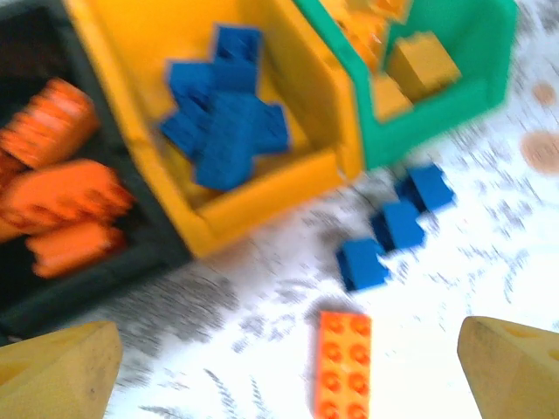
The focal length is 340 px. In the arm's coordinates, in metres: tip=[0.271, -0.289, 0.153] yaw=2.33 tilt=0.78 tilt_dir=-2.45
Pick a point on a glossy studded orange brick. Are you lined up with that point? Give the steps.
Glossy studded orange brick: pixel (344, 340)
Where the gripper would land if lowered vertically: (276, 330)
Offset right in the picture ≈ 0.040 m
Offset up in the picture ≈ -0.006 m
Picture right, in the arm's axes = (cos(yaw), sin(yaw)) = (cos(2.33), sin(2.33)) = (-0.688, 0.725)
Picture up, in the arm's axes = (-sin(yaw), cos(yaw)) = (-0.725, -0.688)
Move = offset right × picture right + offset up × picture up = 0.040 × (-0.688, 0.725) + (-0.006) × (-0.725, -0.688) = (-0.023, 0.033) m
Goal = tip + move = (0.271, -0.289) + (-0.023, 0.033) = (0.248, -0.256) m
Distance to move = √((-0.023)² + 0.033²) = 0.040 m
Lined up (within 0.02 m)? 0.040 ≥ 0.02, so no
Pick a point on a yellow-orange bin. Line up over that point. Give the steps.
Yellow-orange bin: pixel (131, 38)
Where the gripper would land if lowered vertically: (276, 330)
Offset right in the picture ≈ -0.104 m
Offset up in the picture ≈ 0.199 m
Picture right, in the arm's axes = (cos(yaw), sin(yaw)) = (cos(2.33), sin(2.33)) = (-0.688, 0.725)
Picture up, in the arm's axes = (-sin(yaw), cos(yaw)) = (-0.725, -0.688)
Move = offset right × picture right + offset up × picture up = -0.104 × (-0.688, 0.725) + 0.199 × (-0.725, -0.688) = (-0.073, -0.212) m
Goal = tip + move = (0.271, -0.289) + (-0.073, -0.212) = (0.198, -0.501) m
Distance to move = √((-0.073)² + (-0.212)²) = 0.224 m
Lined up already (within 0.02 m)? 0.224 ≥ 0.02, so no
